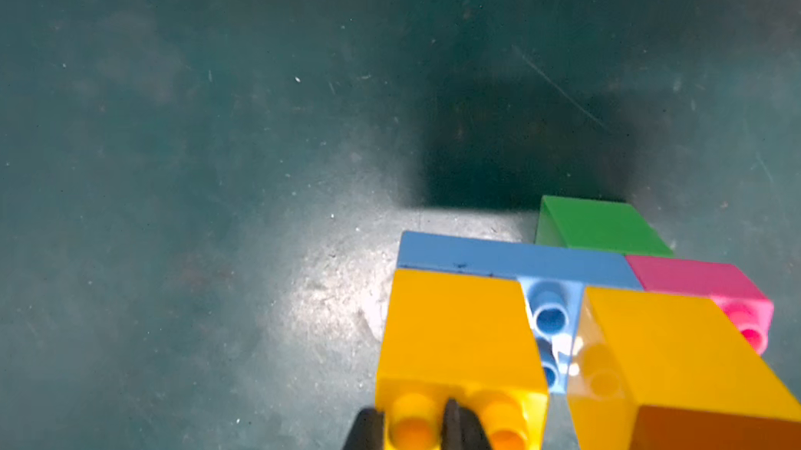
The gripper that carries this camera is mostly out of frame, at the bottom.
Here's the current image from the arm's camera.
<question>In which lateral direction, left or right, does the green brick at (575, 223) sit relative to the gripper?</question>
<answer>Right</answer>
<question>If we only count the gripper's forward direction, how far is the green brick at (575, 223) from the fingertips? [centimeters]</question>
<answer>6.7 centimeters</answer>
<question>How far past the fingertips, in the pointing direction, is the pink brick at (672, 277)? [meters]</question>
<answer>0.039 meters</answer>
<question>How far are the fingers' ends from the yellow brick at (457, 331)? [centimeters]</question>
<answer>2.1 centimeters</answer>
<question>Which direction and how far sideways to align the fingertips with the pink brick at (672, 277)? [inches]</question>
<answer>2.5 inches to the right</answer>
